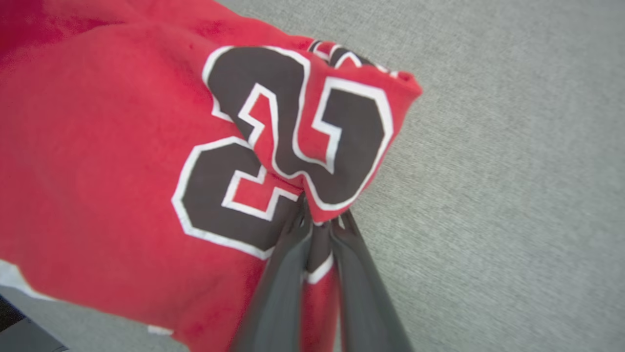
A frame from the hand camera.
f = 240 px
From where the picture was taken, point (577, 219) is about 5.0 inches away.
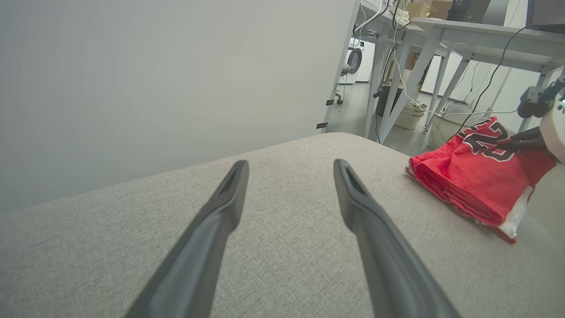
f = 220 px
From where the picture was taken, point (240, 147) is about 24.8 inches away.
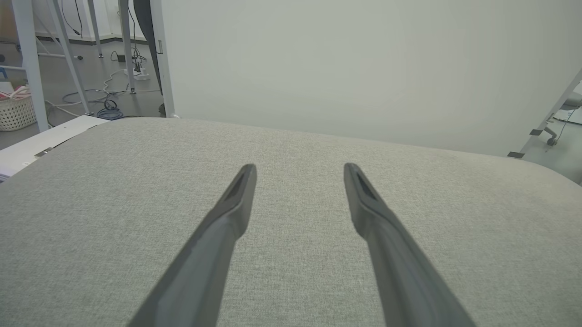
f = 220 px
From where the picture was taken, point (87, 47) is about 85.8 inches away.
